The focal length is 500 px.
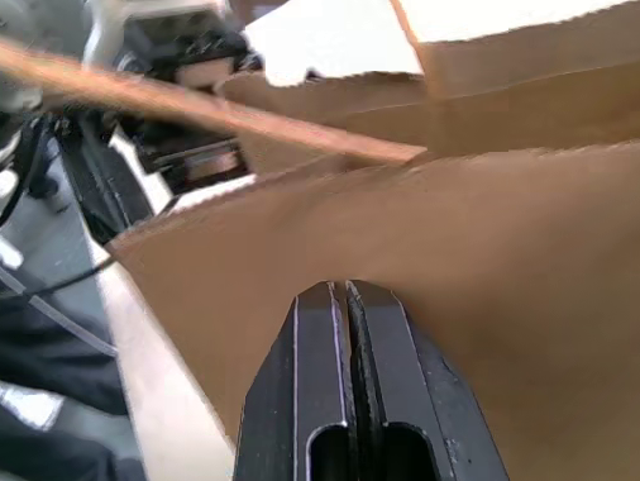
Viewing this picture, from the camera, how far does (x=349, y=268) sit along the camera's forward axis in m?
0.099

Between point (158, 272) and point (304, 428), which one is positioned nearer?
point (304, 428)

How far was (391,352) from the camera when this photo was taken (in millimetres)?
71

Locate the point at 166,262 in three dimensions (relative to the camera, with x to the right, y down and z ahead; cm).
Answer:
(-3.5, 0.5, 11.3)

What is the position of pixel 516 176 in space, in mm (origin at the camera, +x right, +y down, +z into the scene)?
(32, -11, 84)

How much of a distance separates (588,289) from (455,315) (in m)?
0.022

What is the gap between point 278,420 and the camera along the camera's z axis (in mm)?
63

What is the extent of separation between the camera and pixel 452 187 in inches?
3.48

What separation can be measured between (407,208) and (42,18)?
0.192 m

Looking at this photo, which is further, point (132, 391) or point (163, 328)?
point (132, 391)

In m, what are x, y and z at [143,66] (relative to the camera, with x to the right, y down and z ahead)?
(-0.058, -0.057, 0.163)

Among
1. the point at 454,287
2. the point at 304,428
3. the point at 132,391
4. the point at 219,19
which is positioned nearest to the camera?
the point at 304,428

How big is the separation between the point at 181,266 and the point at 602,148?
0.085 metres

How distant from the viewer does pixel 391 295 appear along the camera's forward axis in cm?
8.9

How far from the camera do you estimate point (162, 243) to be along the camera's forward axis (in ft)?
0.369

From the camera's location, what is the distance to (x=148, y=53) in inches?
6.30

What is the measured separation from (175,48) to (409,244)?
110 mm

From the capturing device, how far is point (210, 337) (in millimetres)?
116

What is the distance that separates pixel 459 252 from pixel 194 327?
0.207ft

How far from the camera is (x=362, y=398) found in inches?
2.68

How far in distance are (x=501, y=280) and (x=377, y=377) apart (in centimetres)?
3.4

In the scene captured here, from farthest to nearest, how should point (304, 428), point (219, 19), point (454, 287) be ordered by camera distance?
point (219, 19), point (454, 287), point (304, 428)

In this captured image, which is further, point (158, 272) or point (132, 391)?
point (132, 391)
